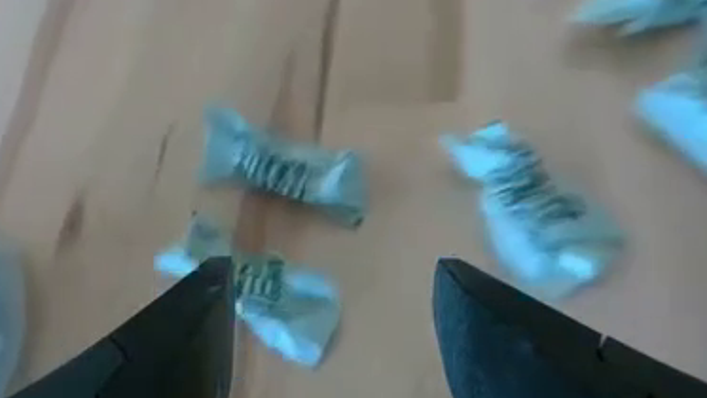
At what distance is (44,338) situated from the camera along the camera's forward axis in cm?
18.2

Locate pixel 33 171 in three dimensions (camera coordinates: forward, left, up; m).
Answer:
(0.214, 0.118, 0.010)

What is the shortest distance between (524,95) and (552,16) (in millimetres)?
32

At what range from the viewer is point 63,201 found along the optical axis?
205 millimetres

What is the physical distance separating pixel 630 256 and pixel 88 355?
0.450 ft

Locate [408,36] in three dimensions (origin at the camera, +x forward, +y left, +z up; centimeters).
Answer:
(20.9, -1.8, 5.5)

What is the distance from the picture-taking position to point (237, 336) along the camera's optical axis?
171 mm

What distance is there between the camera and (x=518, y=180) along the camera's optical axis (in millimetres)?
166

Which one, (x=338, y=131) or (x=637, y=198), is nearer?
(x=637, y=198)

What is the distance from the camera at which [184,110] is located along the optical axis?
8.39 inches

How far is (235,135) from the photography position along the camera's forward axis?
0.188 m

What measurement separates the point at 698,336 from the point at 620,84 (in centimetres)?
7.3

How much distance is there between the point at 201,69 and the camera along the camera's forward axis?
0.221m

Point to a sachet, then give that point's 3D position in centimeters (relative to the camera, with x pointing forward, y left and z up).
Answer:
(273, 292), at (16.7, 2.2, -2.6)

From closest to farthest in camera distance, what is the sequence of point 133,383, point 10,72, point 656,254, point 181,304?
1. point 133,383
2. point 181,304
3. point 656,254
4. point 10,72

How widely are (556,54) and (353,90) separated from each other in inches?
2.48

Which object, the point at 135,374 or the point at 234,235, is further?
the point at 234,235

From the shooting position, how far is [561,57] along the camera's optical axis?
193 millimetres
